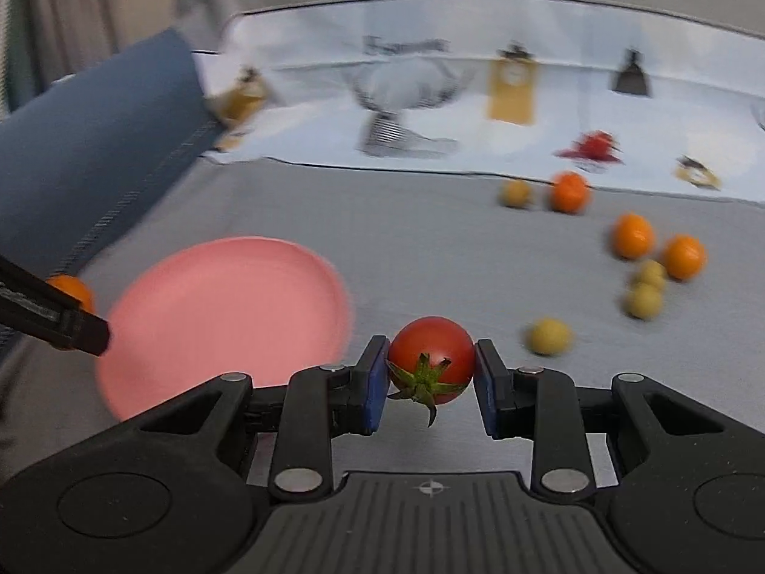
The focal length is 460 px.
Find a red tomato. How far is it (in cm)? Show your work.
Pixel: (432, 355)
Edge pixels: (407, 398), (455, 323)
Apparent size = sqrt((455 - 407)^2 + (398 - 323)^2) = 89 px
True size: about 2.8 cm
Distance from the camera = focal length * true size / apparent size = 460 * 2.8 / 89 = 14.5 cm
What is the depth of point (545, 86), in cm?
58.4
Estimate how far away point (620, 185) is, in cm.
47.1
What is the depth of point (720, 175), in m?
0.479
